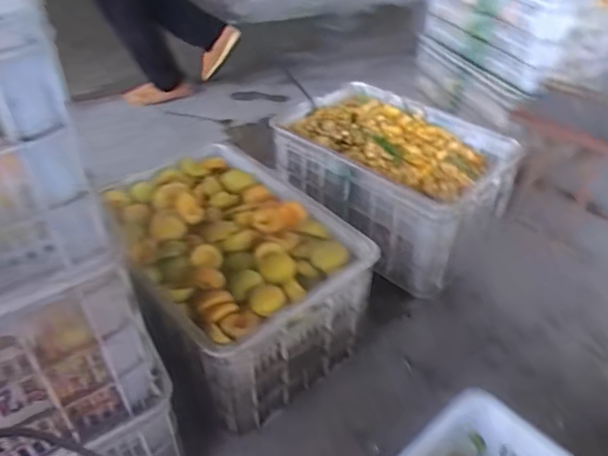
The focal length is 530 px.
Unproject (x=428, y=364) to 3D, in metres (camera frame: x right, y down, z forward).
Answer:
(0.261, 0.287, 1.104)

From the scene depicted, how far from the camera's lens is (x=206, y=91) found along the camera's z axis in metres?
2.089

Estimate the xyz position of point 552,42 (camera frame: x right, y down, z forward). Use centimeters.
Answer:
(62.4, -46.7, 132.5)

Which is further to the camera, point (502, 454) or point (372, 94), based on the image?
point (372, 94)

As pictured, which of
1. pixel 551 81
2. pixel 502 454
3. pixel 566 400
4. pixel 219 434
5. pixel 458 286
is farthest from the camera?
pixel 551 81

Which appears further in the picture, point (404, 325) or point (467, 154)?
point (467, 154)

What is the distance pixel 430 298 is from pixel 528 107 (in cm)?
56.7

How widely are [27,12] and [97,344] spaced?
1.186 ft

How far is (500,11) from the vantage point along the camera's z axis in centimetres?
141.1

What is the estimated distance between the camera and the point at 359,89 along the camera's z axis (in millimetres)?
1460

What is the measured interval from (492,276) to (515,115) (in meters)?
0.436

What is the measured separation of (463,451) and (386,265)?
51.9 centimetres

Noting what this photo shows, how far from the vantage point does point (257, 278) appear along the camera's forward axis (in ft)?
2.914

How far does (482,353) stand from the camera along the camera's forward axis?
3.617 feet

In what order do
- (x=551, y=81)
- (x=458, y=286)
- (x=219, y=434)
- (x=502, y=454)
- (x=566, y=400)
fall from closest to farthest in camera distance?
(x=502, y=454), (x=219, y=434), (x=566, y=400), (x=458, y=286), (x=551, y=81)

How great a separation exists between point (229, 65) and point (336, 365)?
1.671 metres

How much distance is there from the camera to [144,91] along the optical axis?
2074mm

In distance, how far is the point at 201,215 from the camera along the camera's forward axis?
3.441ft

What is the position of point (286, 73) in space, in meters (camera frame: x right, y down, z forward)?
(-0.075, -0.657, 2.234)

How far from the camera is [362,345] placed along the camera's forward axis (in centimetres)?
109.9

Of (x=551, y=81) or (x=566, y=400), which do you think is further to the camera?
(x=551, y=81)

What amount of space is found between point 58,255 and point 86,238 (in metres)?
0.030

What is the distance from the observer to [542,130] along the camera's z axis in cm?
135.6
